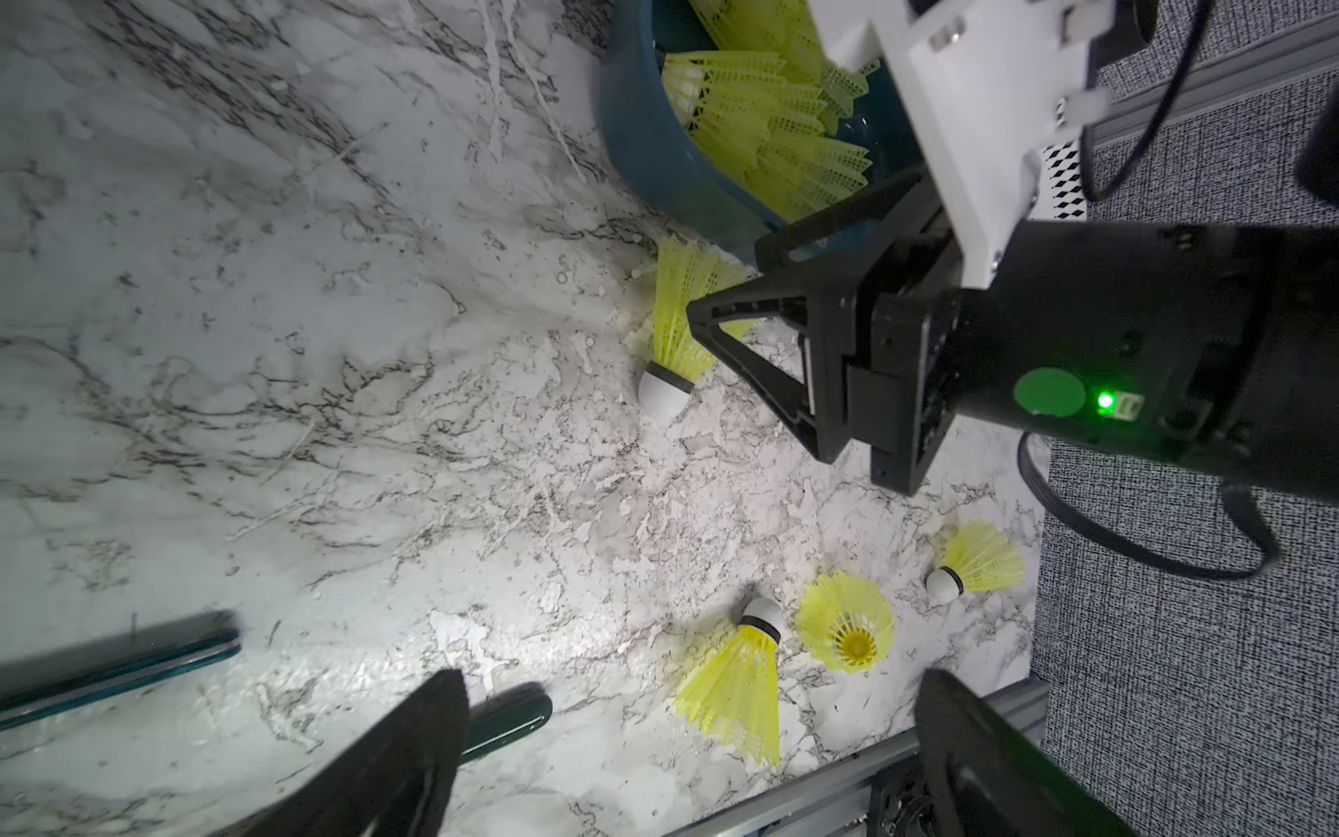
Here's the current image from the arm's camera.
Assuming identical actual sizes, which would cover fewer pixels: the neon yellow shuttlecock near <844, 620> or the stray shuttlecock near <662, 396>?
The neon yellow shuttlecock.
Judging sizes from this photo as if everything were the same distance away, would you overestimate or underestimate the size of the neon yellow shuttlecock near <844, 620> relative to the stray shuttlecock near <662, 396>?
Underestimate.
